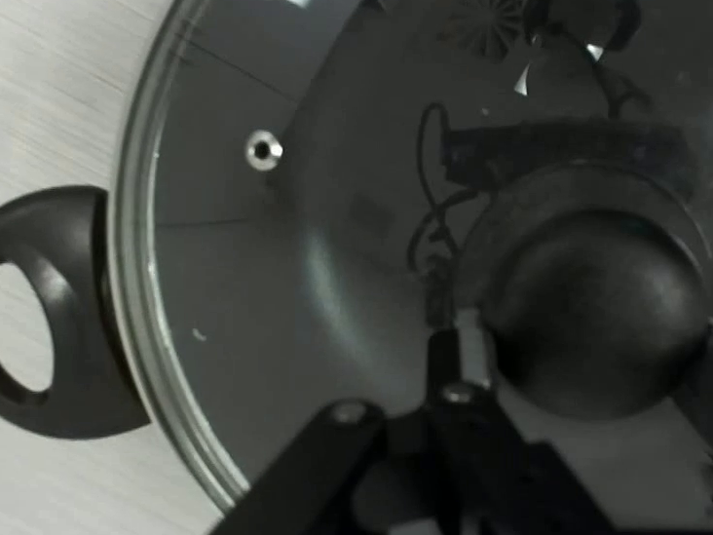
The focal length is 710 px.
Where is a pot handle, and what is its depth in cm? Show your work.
Position in the image: (75, 314)
Opposite edges: (13, 199), (57, 438)
Span in pixels = sqrt((57 - 13)**2 + (438 - 199)**2) = 243 px
Physical span ~ 8.3 cm
Depth = focal length * physical span / span in pixels = 710 * 8.3 / 243 = 24.3 cm
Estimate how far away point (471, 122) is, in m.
0.209
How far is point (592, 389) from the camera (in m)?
0.159
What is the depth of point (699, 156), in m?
0.206
